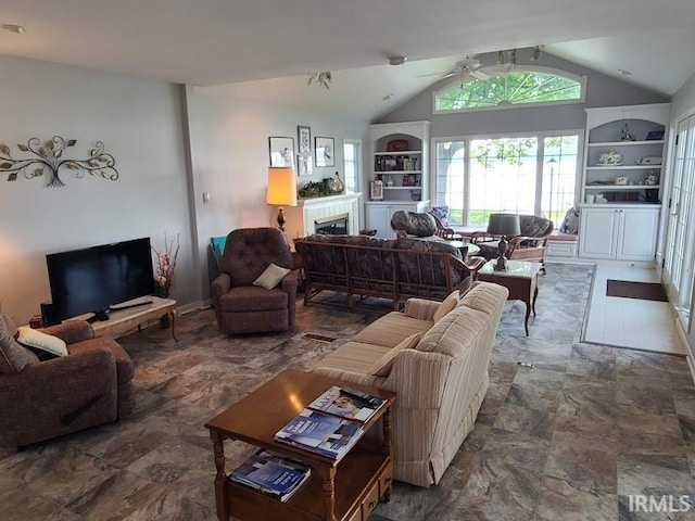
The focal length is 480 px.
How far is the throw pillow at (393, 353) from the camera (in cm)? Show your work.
Endpoints: (419, 332), (376, 376)
Physical span ≈ 31.1 cm
Apparent span = √((419 - 376)² + (376 - 332)²) = 62 px
Depth = focal length · physical span / apparent span = 480 · 31.1 / 62 = 240.8 cm
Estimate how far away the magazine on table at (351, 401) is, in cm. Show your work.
Endpoints: (308, 408), (385, 400)
Physical span ≈ 33.7 cm
Apparent span = √((385 - 308)² + (408 - 400)²) = 77 px
Depth = focal length · physical span / apparent span = 480 · 33.7 / 77 = 210.1 cm
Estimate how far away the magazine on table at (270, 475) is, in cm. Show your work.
Endpoints: (229, 478), (310, 469)
Physical span ≈ 34.8 cm
Apparent span = √((310 - 229)² + (478 - 469)²) = 81 px
Depth = focal length · physical span / apparent span = 480 · 34.8 / 81 = 206.2 cm
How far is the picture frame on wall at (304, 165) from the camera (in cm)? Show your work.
Endpoints: (305, 152), (305, 175)
Physical span ≈ 36.6 cm
Apparent span = 175 - 152 = 23 px
Depth = focal length · physical span / apparent span = 480 · 36.6 / 23 = 763.8 cm
